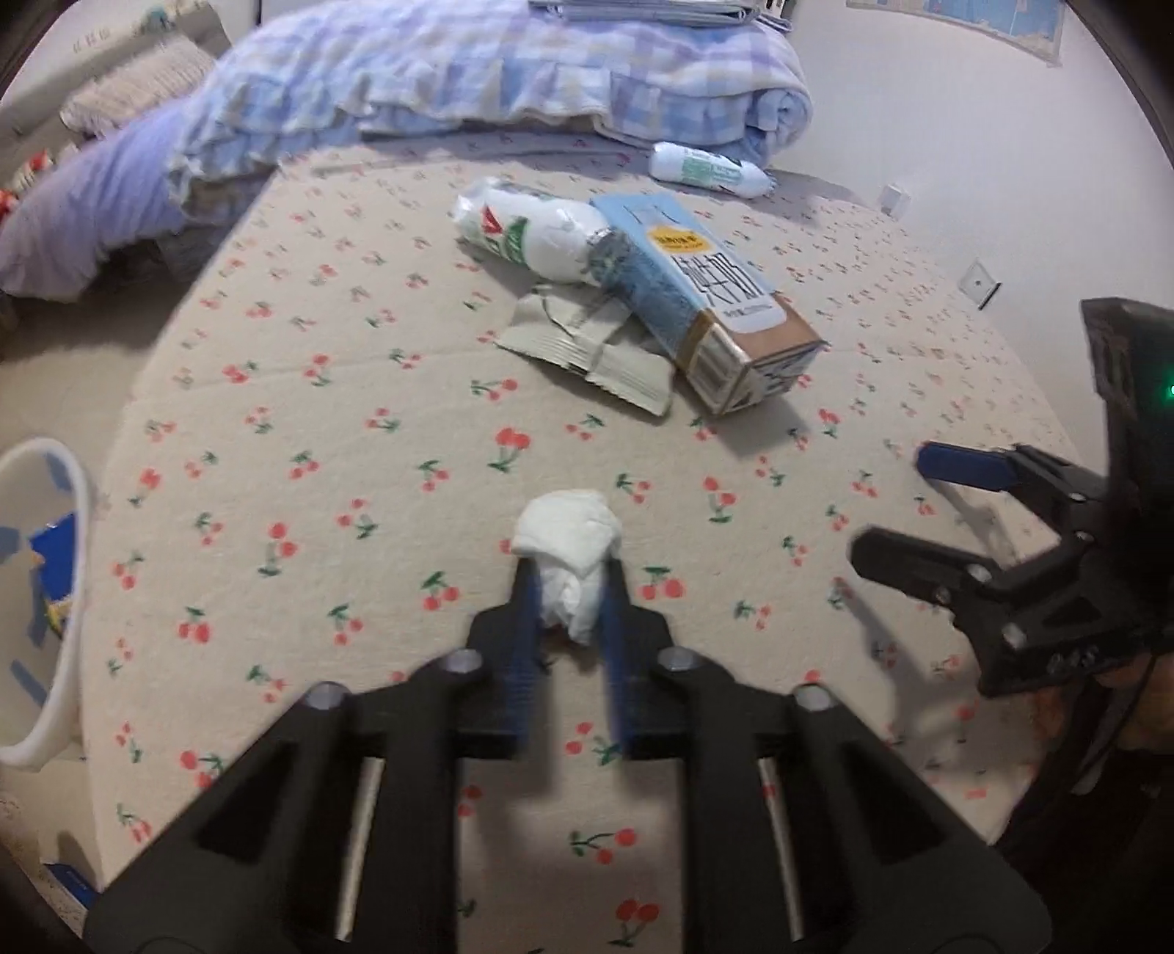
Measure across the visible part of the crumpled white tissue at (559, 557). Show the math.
Physical span ~ 2.6 cm
Edge pixels: (512, 543), (605, 572)
Apparent span = sqrt((605 - 512)**2 + (572 - 543)**2) = 97 px
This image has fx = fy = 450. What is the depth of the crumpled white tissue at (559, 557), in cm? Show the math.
Distance = focal length * physical span / apparent span = 450 * 2.6 / 97 = 12.1 cm
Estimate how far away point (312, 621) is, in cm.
11.0
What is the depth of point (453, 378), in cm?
17.1
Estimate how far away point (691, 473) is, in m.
0.16
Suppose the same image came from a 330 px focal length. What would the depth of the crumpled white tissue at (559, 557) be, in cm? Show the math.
Distance = focal length * physical span / apparent span = 330 * 2.6 / 97 = 8.8 cm
